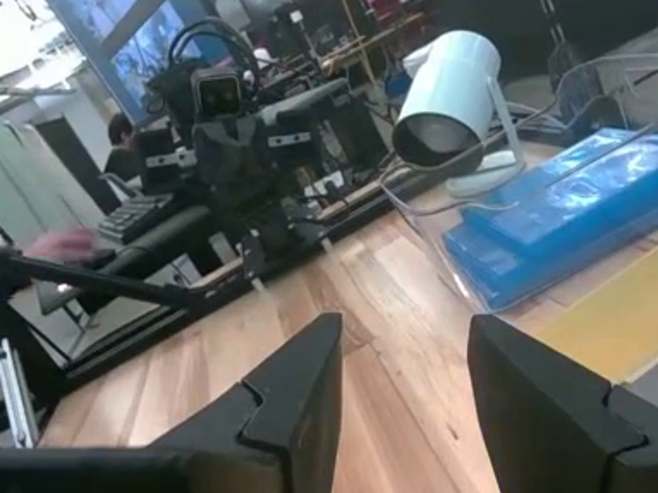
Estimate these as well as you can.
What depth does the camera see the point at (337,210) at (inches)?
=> 31.6 in
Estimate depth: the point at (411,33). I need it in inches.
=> 182.0 in
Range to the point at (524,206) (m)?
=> 0.474 m
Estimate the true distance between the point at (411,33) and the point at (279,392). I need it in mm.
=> 4942 mm
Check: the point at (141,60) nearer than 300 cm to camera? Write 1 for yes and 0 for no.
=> 1
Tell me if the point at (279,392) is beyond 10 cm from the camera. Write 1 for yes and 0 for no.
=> 0
